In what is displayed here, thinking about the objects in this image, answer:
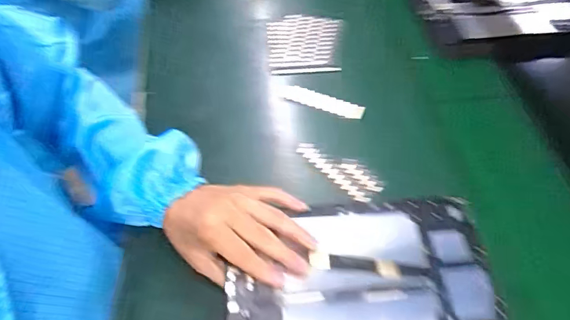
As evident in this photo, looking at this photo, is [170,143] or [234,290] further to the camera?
[170,143]

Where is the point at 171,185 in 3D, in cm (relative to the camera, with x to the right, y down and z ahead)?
(-10.6, 2.4, 39.2)

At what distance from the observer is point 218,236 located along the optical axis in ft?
1.15

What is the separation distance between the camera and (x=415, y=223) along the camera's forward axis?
396 mm

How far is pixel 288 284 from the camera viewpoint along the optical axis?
35.4 cm

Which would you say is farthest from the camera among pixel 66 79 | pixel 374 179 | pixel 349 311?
pixel 374 179

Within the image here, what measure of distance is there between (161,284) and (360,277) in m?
0.19

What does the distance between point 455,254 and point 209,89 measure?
0.37m

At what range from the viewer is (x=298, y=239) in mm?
370

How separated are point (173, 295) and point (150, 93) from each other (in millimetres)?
276

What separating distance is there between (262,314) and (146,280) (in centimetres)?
13.1

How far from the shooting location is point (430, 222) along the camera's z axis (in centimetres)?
39.5

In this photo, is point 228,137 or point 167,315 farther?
point 228,137

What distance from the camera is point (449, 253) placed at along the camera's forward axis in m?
0.38

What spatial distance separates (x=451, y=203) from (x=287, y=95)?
249mm

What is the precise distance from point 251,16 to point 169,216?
0.42 m

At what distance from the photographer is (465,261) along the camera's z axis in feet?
1.24

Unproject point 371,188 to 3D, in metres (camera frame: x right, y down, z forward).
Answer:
(0.097, 0.032, 0.455)

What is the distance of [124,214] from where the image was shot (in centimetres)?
40.0

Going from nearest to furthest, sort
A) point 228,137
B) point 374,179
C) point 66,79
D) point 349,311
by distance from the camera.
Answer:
point 349,311
point 66,79
point 374,179
point 228,137

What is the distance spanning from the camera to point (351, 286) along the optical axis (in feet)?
1.17

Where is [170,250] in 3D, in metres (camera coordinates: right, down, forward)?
(-0.114, 0.090, 0.419)

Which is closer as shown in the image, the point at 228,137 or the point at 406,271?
the point at 406,271
